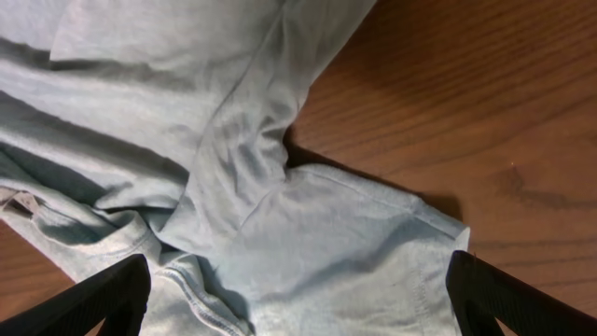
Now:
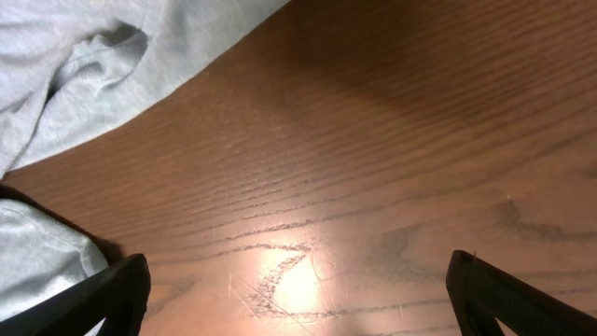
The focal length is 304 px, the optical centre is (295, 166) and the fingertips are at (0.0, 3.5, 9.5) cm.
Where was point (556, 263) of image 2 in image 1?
[558, 231]
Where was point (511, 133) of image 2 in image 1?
[517, 96]
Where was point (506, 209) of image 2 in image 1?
[509, 177]
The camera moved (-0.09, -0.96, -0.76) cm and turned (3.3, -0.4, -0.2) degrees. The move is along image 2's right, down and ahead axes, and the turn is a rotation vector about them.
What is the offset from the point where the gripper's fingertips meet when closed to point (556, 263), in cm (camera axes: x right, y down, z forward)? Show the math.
In image 1: (558, 231)
Lens distortion: small
Without the rotation = (558, 231) rotated by (-3.3, 0.4, 0.2) degrees = (565, 251)
Parallax in y = 251 - 263 = -12 px
Pixels from centre = 251 - 166 = 85 px
Depth = (focal length * move down - pixels from centre * move ahead) / parallax = (304 * (-0.96) - 85 * (-0.76)) / (-12) = (-291.84 - (-64.6)) / (-12) = -227.24 / (-12) = 18.9 cm
Right of the camera ≈ 16.4 cm
Down from the camera ≈ 6.1 cm
Offset = (right, down, depth) - fingertips = (16.4, 6.1, 18.9) - (0.0, 3.5, 9.5) = (16.4, 2.6, 9.4) cm
Is that point where the fingertips would close? no
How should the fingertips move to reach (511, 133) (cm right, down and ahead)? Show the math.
In image 1: (517, 96)
Lens distortion: small
Without the rotation = (517, 96) rotated by (-3.3, 0.4, 0.2) degrees = (518, 115)
Parallax in y = 115 - 133 = -18 px
Pixels from centre = 115 - 166 = -51 px
Depth = (focal length * move down - pixels from centre * move ahead) / parallax = (304 * (-0.96) - (-51) * (-0.76)) / (-18) = (-291.84 - 38.76) / (-18) = -330.6 / (-18) = 18.4 cm
Right of the camera ≈ 13.2 cm
Down from the camera ≈ -2.1 cm
Offset = (right, down, depth) - fingertips = (13.2, -2.1, 18.4) - (0.0, 3.5, 9.5) = (13.2, -5.6, 8.9) cm
Is that point where the fingertips would close? no
